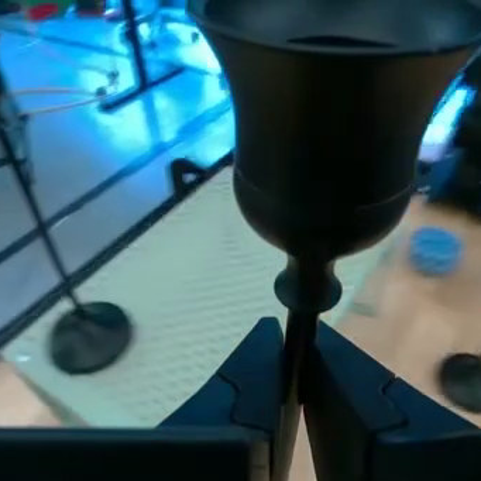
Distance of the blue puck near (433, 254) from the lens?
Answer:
57.6 centimetres
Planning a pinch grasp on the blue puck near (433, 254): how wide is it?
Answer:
6.2 centimetres
